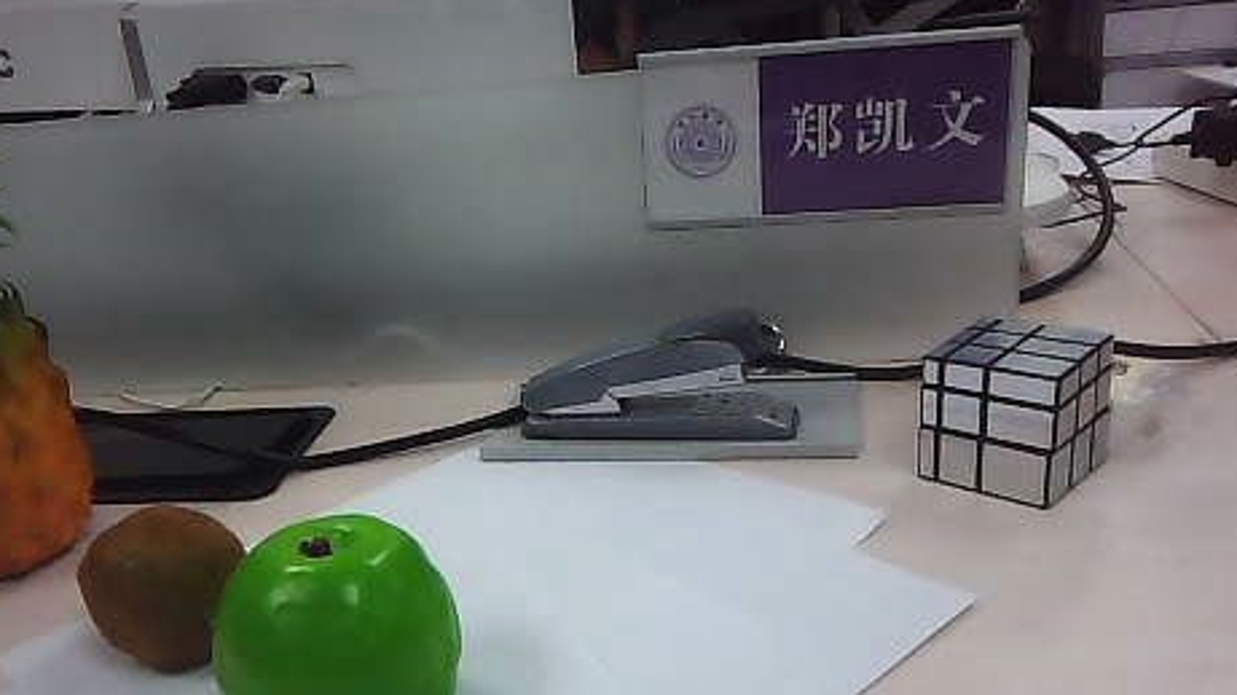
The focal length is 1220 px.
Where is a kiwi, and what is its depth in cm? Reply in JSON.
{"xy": [159, 583], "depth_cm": 44.0}
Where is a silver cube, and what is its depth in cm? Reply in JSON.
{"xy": [1015, 406], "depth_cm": 49.2}
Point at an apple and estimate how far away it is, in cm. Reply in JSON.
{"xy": [339, 639], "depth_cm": 36.5}
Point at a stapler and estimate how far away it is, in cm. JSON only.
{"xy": [661, 387], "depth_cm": 59.1}
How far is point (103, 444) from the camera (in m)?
0.662
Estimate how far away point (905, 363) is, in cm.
65.3
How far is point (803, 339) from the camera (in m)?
0.669
